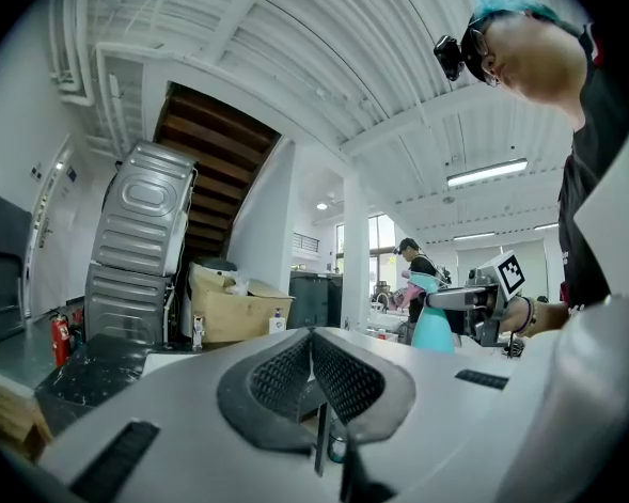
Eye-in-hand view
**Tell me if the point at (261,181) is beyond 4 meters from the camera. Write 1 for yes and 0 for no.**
0

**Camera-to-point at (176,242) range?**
Estimated at 0.86 meters.

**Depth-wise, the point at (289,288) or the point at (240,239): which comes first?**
The closer one is the point at (289,288).

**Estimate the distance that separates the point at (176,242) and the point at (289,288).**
About 0.99 meters, straight-line.

